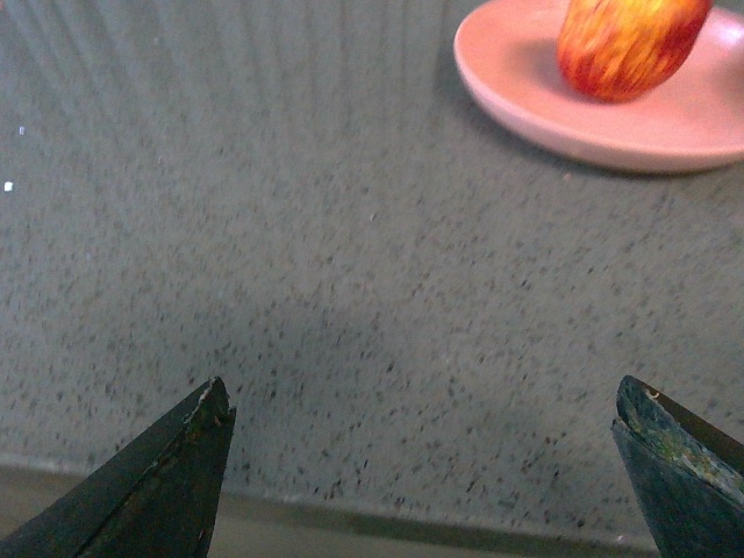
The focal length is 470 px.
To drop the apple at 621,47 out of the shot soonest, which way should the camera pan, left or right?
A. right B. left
B.
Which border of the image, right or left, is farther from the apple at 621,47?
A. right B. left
B.
